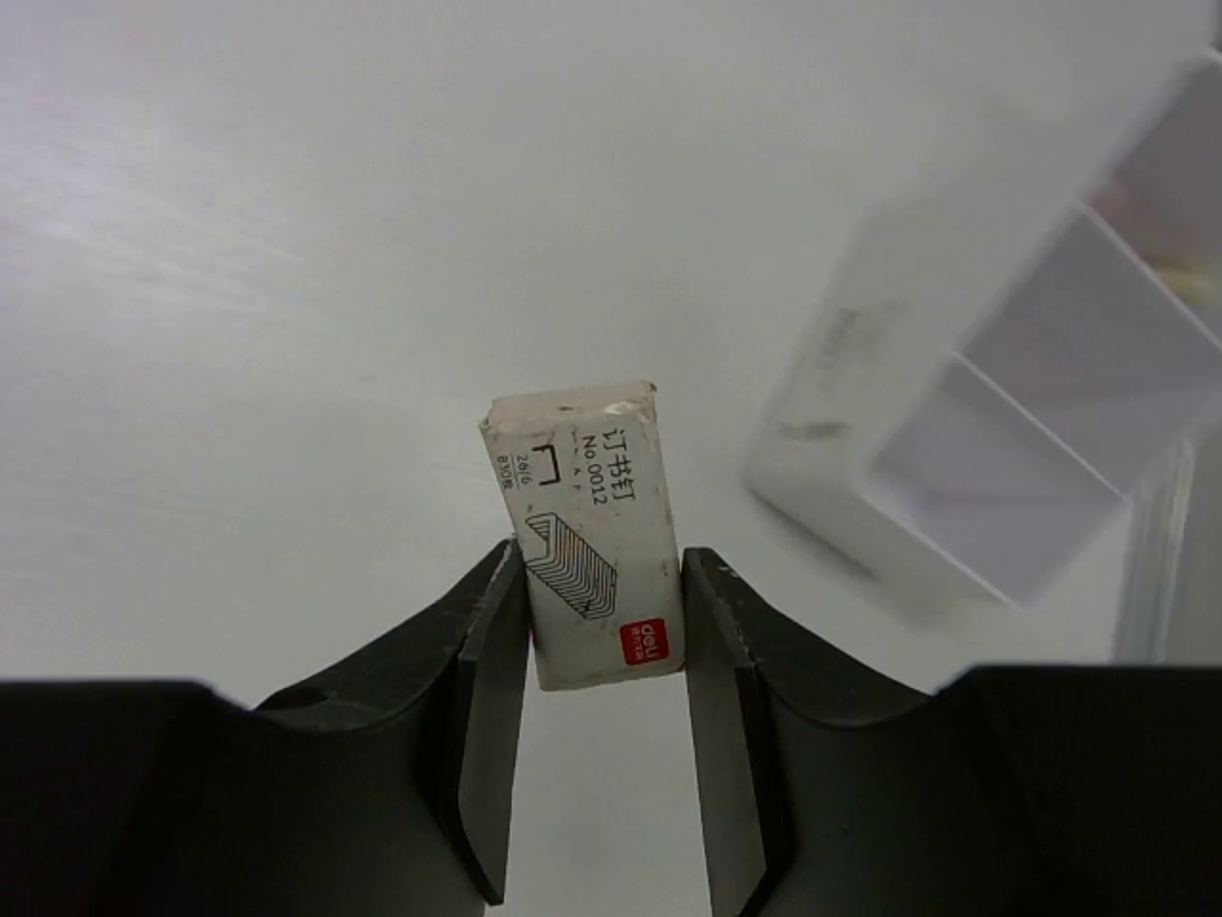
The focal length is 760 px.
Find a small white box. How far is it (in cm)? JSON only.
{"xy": [575, 453], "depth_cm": 12.3}
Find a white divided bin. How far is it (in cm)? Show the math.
Position in the image: (961, 491)
Opposite edges: (914, 201), (1169, 453)
Size in the image = √((1169 - 914)² + (453 - 201)²) = 359 px
Actual size ≈ 13.7 cm
Distance = focal length × actual size / size in the image = 760 × 13.7 / 359 = 29.0 cm
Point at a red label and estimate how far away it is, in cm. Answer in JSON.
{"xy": [642, 639], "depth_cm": 13.6}
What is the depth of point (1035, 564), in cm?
28.2
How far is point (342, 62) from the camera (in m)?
0.244
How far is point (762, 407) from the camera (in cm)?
30.1
